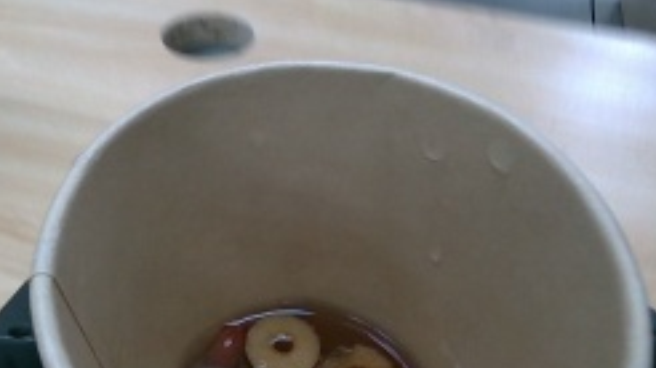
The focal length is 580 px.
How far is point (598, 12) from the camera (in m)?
1.58
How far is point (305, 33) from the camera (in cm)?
31.8
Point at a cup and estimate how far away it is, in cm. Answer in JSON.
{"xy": [332, 185], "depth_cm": 11.5}
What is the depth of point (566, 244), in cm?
8.0
